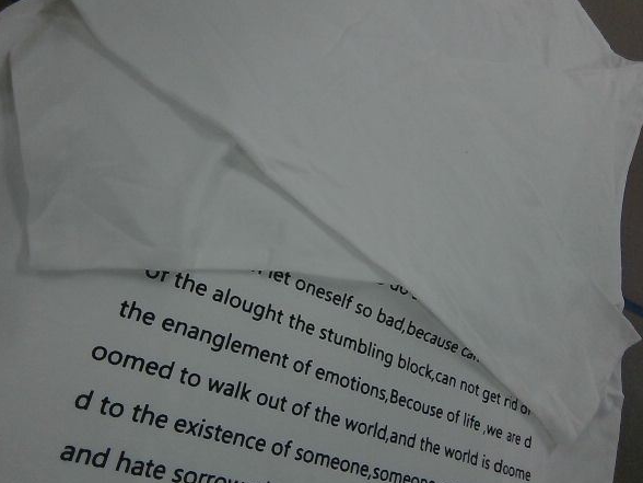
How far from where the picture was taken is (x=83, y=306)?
0.764 feet

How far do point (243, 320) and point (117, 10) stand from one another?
174mm

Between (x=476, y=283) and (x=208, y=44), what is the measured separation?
232mm

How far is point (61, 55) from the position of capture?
0.808ft

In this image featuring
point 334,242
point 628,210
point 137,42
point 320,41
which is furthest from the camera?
point 628,210

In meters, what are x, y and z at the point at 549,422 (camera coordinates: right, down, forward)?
(0.169, 0.134, 0.379)

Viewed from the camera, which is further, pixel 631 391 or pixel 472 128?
pixel 631 391

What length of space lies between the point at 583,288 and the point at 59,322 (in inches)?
15.03

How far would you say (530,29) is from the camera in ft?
1.46

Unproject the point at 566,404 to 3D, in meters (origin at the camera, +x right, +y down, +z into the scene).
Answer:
(0.186, 0.123, 0.387)

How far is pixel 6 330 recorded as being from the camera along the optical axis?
21.6 cm

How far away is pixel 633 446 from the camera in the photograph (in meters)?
0.43

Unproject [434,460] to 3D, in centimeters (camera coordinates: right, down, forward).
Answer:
(7.1, 13.8, 32.1)

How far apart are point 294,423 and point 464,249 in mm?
167

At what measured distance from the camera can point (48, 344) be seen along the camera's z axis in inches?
8.81

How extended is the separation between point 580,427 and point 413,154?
246mm

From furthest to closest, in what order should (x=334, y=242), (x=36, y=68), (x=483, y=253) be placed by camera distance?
(x=483, y=253)
(x=334, y=242)
(x=36, y=68)

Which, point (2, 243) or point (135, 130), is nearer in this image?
point (2, 243)

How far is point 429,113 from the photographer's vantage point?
14.34 inches

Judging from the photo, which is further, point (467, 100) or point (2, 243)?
point (467, 100)

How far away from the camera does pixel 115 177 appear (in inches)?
9.69

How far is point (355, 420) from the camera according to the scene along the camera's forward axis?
0.30 metres

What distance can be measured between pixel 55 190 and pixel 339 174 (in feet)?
0.51
